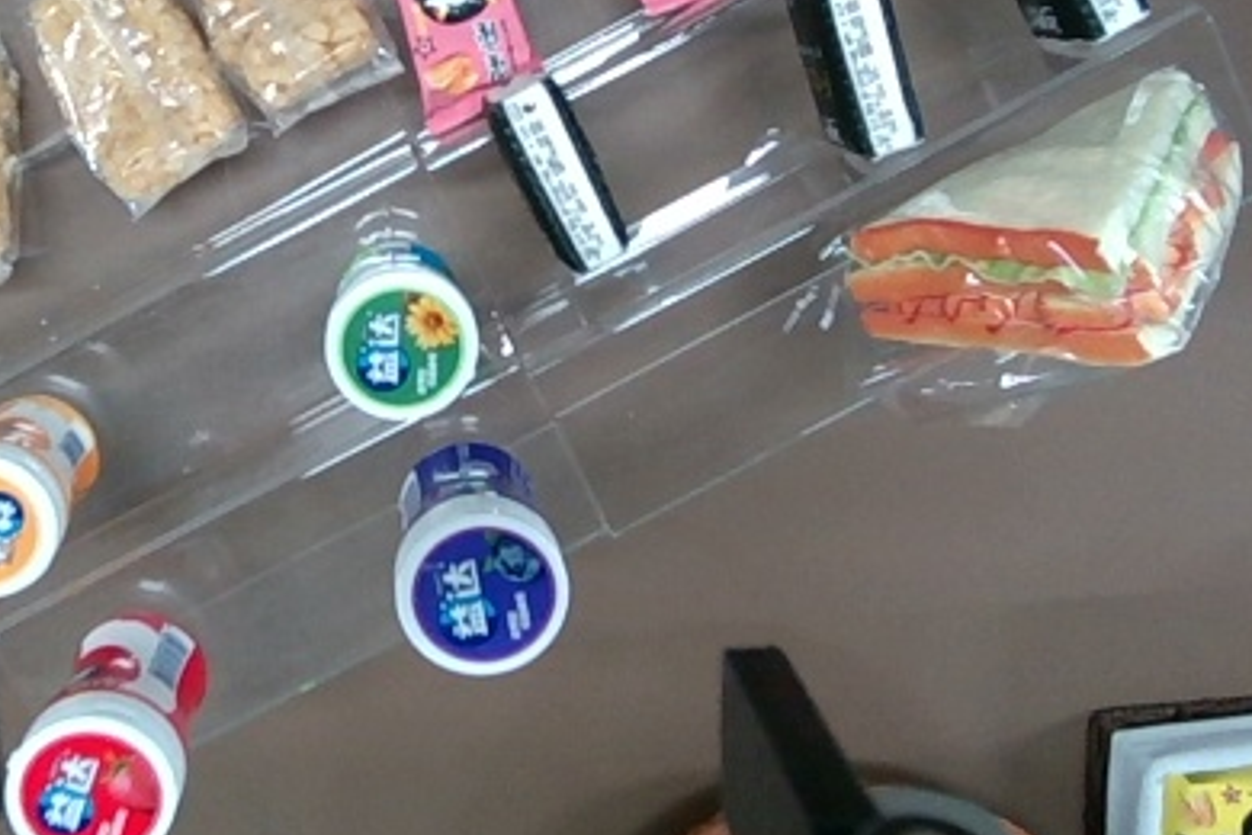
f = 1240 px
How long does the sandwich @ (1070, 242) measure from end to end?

About 0.13 metres.

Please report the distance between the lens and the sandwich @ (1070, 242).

0.37 metres.

